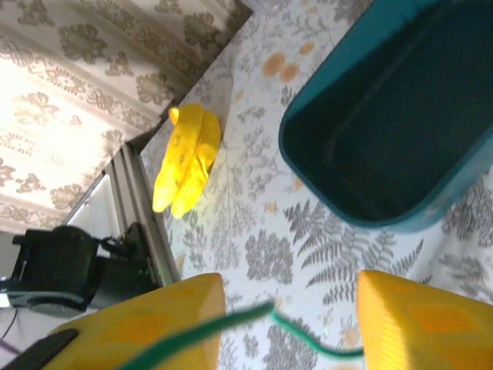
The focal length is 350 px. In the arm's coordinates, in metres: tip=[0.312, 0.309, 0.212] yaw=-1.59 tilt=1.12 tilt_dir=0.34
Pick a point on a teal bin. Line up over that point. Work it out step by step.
Teal bin: pixel (454, 57)
Where the gripper would land: (460, 335)
Error right in the picture ≈ 0.056 m
Error up in the picture ≈ 0.219 m
Picture right, in the arm's axes = (cos(yaw), sin(yaw)) = (cos(-1.59), sin(-1.59)) = (-0.019, -1.000)
Picture up, in the arm's axes = (-sin(yaw), cos(yaw)) = (1.000, -0.019)
Move = error right × picture right + error up × picture up = 0.056 × (-0.019, -1.000) + 0.219 × (1.000, -0.019) = (0.218, -0.060) m
Target = tip + move = (0.312, 0.309) + (0.218, -0.060) = (0.530, 0.249) m
Distance to move = √(0.218² + (-0.060)²) = 0.226 m
Lined up before moving (within 0.02 m)? 0.226 ≥ 0.02, so no
